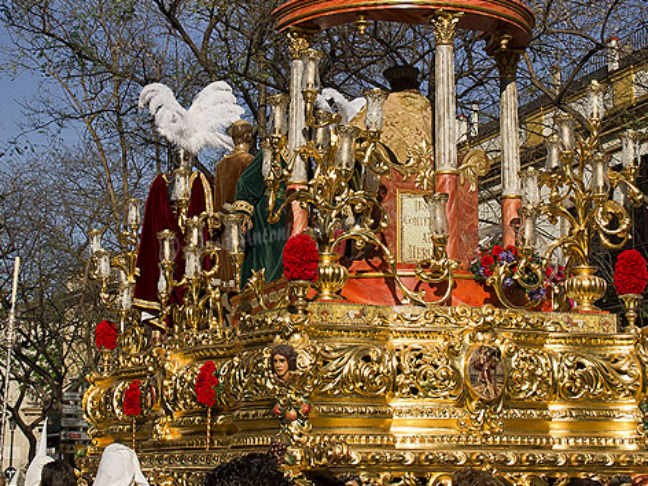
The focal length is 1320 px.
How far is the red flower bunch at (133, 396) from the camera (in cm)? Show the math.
Opposite edges: (133, 380), (133, 417)
Physical span ≈ 41.0 cm
Apparent span = 417 - 380 = 37 px
Distance from the camera = focal length * physical span / apparent span = 1320 * 41.0 / 37 = 1462.7 cm
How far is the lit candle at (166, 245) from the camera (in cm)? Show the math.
Opposite edges: (165, 228), (168, 261)
Physical span ≈ 35.6 cm
Apparent span = sqrt((168 - 165)^2 + (261 - 228)^2) = 33 px
Distance from the camera = focal length * physical span / apparent span = 1320 * 35.6 / 33 = 1424.0 cm
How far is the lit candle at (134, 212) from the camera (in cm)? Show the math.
Opposite edges: (133, 198), (133, 231)
Physical span ≈ 40.1 cm
Apparent span = 231 - 198 = 33 px
Distance from the camera = focal length * physical span / apparent span = 1320 * 40.1 / 33 = 1604.0 cm
